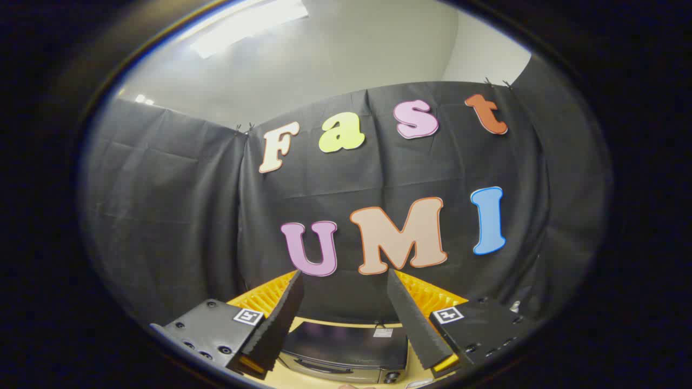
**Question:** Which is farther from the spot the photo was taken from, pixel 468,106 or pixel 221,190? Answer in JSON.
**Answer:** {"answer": "pixel 221,190"}

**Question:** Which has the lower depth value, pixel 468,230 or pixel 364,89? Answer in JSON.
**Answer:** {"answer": "pixel 468,230"}

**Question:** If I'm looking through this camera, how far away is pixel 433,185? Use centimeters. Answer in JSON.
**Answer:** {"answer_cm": 62.9}

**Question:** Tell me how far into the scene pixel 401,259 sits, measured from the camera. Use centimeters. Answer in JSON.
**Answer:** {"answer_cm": 63.6}

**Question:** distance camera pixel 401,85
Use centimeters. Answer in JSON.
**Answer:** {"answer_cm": 73.5}

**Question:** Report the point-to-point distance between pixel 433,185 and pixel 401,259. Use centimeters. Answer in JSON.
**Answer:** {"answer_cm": 34.9}

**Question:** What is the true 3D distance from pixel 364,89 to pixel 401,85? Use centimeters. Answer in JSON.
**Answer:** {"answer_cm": 20.8}

